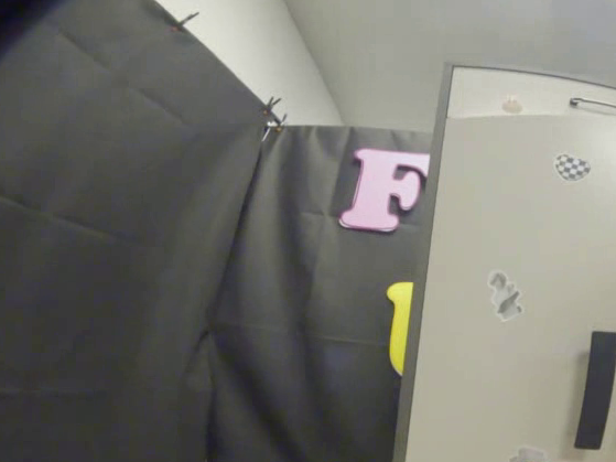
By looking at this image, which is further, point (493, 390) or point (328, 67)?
point (328, 67)

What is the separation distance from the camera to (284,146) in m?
1.324

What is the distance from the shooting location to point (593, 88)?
45.2cm

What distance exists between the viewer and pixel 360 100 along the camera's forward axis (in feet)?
9.459

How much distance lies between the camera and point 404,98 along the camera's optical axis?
2.696 m

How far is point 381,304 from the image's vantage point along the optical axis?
0.979 m

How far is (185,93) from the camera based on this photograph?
102.1 cm

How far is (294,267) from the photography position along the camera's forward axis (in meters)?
1.082

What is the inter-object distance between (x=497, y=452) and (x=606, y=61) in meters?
2.636

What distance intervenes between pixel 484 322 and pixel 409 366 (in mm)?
119

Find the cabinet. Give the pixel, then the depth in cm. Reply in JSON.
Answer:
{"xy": [561, 335], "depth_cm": 32.4}

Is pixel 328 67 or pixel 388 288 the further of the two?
pixel 328 67

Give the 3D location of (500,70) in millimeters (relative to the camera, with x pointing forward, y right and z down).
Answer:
(541, 323, -372)

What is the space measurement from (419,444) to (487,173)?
0.439m

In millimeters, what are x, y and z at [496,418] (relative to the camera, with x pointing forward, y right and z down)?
(324, 217, 258)

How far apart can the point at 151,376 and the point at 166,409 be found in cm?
11.1

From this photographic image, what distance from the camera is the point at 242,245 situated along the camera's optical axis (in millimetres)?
1145

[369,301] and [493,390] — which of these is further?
[369,301]
